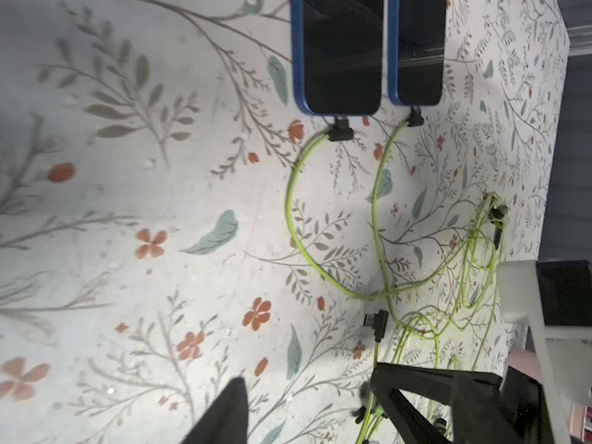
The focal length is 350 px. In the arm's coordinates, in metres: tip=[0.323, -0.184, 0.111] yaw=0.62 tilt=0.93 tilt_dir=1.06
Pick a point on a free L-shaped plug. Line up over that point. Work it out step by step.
Free L-shaped plug: pixel (374, 323)
Spot straight below the gripper: (184, 301)
Error right in the picture ~ 0.142 m
Error up in the picture ~ -0.062 m
Picture right, in the arm's axes = (cos(yaw), sin(yaw)) = (cos(0.62), sin(0.62)) = (0.814, 0.581)
Picture up, in the arm's axes = (-sin(yaw), cos(yaw)) = (-0.581, 0.814)
Move = error right * picture right + error up * picture up = 0.142 * (0.814, 0.581) + (-0.062) * (-0.581, 0.814) = (0.152, 0.032) m
New position = tip + move = (0.323, -0.184) + (0.152, 0.032) = (0.475, -0.152) m
Distance to move = sqrt(0.152**2 + 0.032**2) = 0.155 m
Lined up before the move (within 0.02 m)? 0.155 >= 0.02, so no
